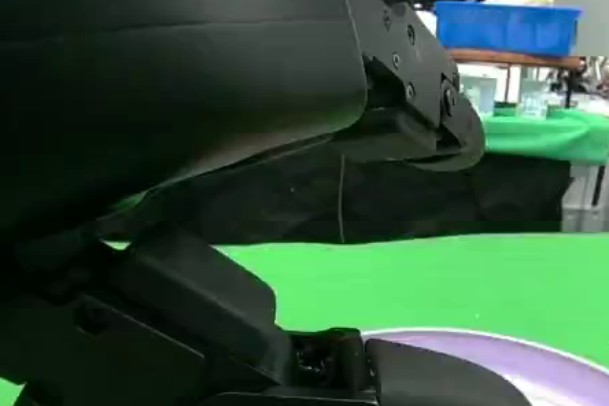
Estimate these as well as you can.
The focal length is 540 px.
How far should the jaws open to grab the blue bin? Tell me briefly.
Around 0.072 m, I'd say.
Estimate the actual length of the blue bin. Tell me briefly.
I make the blue bin about 0.233 m.
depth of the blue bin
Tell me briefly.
Approximately 0.904 m.
